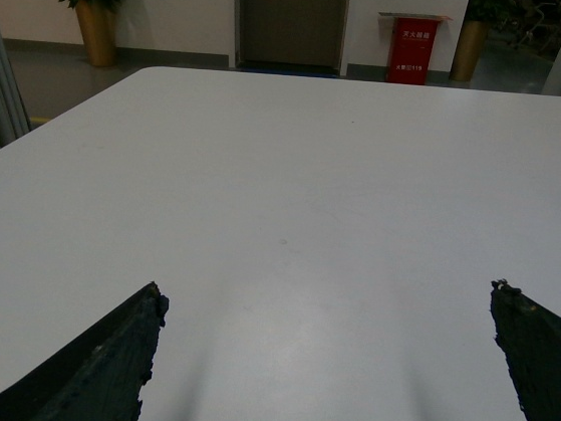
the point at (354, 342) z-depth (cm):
19.4
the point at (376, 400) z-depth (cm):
16.7
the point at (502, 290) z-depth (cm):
9.6
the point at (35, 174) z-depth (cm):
33.8
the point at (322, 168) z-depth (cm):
36.9
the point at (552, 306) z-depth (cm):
22.2
